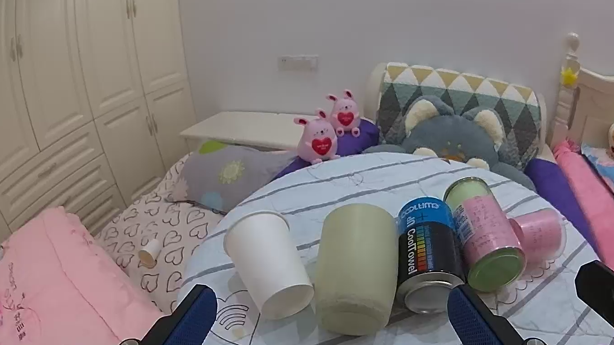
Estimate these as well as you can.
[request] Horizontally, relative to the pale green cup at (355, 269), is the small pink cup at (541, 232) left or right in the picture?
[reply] right
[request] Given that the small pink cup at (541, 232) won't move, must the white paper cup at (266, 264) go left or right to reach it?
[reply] right
